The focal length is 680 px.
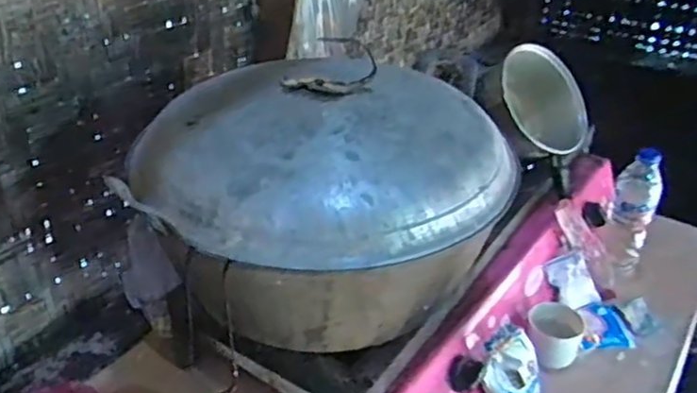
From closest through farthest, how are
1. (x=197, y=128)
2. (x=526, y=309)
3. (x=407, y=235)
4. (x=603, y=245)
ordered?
1. (x=407, y=235)
2. (x=197, y=128)
3. (x=526, y=309)
4. (x=603, y=245)

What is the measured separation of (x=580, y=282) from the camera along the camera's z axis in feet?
3.468

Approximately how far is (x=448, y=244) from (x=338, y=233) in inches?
4.70

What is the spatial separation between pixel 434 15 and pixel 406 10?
0.246 meters

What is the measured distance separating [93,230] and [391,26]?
949 millimetres

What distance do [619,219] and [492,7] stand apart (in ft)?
5.057

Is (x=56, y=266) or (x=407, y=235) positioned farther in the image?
(x=56, y=266)

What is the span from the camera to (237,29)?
124.5 cm

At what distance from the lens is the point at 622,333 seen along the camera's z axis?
103.2cm

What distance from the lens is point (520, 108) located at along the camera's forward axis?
1276 millimetres

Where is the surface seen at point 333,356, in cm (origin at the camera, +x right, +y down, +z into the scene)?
(-1.7, 18.1, 77.4)

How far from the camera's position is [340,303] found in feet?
2.311

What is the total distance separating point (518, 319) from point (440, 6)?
125.0 centimetres

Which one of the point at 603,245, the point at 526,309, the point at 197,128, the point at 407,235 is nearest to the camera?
the point at 407,235

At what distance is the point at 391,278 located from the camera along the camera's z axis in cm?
68.9

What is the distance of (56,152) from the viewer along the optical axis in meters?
0.996

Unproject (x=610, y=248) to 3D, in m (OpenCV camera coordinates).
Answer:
(0.418, 0.084, 1.114)

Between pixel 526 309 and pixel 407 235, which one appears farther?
pixel 526 309

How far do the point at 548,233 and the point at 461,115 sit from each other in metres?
0.387

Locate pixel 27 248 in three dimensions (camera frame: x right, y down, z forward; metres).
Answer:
(-0.492, 0.080, 1.022)

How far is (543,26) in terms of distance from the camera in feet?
8.407

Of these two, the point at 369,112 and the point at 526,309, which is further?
the point at 526,309

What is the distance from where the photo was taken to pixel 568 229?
1087mm
